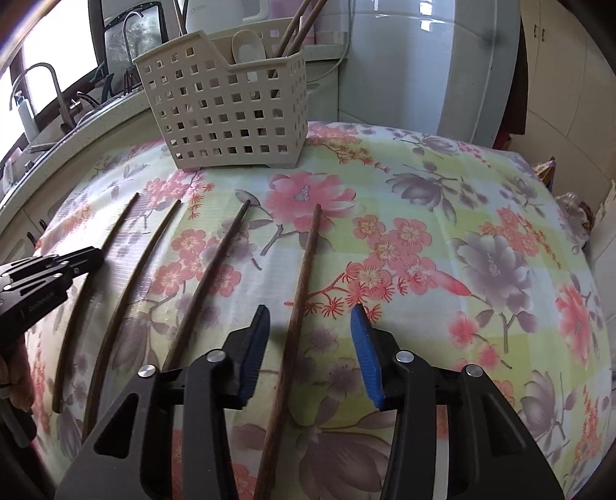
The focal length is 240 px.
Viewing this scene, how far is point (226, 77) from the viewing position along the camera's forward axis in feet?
0.47

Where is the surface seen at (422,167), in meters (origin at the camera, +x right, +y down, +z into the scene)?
(0.120, -0.092, 0.219)

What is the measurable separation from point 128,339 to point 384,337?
0.16 m

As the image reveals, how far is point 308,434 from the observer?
9.4 centimetres

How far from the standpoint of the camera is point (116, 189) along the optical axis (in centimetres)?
23.8

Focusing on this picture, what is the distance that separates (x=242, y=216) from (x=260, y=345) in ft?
0.37

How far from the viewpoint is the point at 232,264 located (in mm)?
157

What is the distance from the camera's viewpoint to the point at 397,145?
0.806ft

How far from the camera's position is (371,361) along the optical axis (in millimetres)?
76

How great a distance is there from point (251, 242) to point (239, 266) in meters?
0.02

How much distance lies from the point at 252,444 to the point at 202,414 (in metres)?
0.07

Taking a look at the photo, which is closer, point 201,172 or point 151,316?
point 151,316

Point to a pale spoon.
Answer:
[243, 46]

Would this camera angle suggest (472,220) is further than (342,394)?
Yes

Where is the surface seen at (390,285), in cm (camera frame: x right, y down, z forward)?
(5.1, 1.9, 14.2)

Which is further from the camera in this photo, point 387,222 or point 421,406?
point 387,222

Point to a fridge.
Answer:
(404, 57)

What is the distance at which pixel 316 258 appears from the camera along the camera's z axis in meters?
0.16

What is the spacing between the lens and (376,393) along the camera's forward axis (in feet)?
0.21
